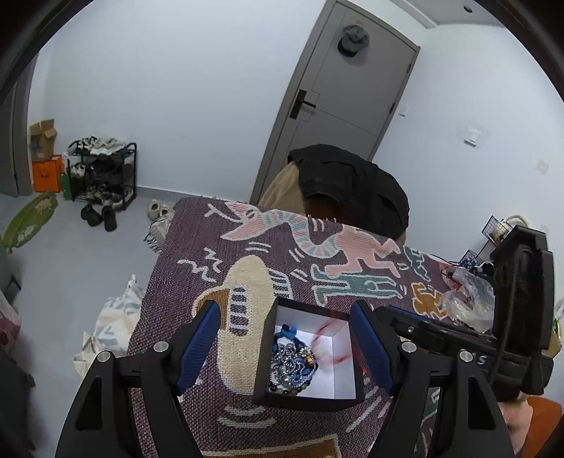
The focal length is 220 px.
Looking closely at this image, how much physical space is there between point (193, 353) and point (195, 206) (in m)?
0.362

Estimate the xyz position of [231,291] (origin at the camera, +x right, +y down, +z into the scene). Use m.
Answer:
(-0.074, 0.065, 0.295)

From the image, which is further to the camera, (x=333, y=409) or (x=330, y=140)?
(x=330, y=140)

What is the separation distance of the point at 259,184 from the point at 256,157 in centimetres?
23.2

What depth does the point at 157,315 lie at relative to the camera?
0.703ft

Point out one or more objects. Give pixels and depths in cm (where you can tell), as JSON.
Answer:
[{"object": "clear plastic bag", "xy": [465, 299]}, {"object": "blurred red cord", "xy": [331, 344]}, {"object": "patterned purple cloth", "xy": [197, 247], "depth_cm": 33.5}]

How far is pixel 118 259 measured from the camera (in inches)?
40.76

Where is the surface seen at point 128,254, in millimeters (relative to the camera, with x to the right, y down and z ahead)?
(-960, 60, 1095)

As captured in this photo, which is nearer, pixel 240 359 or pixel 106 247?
pixel 240 359

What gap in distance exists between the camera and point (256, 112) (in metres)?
1.327

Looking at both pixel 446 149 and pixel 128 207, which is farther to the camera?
pixel 128 207

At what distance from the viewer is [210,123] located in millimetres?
1316

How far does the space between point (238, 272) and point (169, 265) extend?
107 millimetres

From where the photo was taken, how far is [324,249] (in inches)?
18.11

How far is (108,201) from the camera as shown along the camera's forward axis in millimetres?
1210

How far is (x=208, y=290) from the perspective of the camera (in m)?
0.282

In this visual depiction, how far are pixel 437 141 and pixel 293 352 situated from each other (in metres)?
1.474

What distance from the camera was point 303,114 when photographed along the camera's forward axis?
1.376 m
